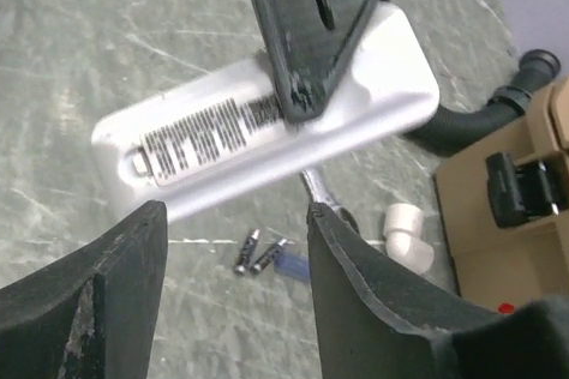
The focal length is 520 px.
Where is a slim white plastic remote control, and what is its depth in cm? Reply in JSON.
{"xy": [201, 144], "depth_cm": 19.0}
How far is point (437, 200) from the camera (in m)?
0.590
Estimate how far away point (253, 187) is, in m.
0.196
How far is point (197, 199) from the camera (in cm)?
19.5
